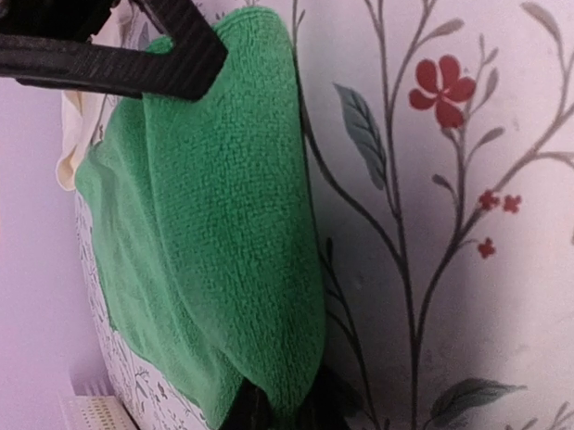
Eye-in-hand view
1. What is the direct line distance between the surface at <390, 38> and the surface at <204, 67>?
Approx. 4.8 cm
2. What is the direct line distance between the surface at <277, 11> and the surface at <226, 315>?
Approx. 9.1 cm
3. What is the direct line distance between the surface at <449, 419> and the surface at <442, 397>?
Approx. 0.8 cm
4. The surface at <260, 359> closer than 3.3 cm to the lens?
No
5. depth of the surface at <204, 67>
Approx. 7.6 cm
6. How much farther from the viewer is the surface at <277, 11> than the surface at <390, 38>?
Approx. 2.3 cm
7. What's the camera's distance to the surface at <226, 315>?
Approx. 7.5 cm
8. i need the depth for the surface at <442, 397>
Approx. 6.4 cm
